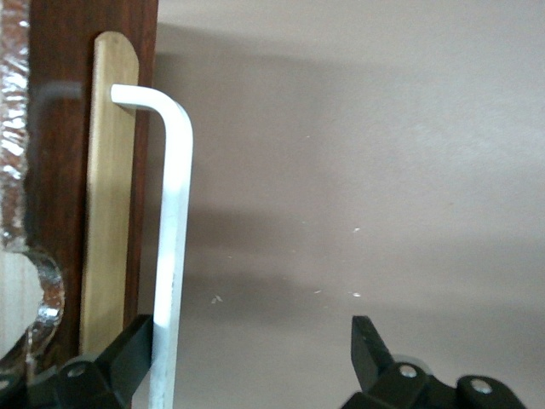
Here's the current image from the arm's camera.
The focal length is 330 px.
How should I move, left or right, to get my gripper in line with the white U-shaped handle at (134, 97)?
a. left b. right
a. left
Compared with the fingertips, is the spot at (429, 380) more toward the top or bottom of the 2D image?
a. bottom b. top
a. bottom
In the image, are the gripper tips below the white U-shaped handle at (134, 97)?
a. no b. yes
b. yes
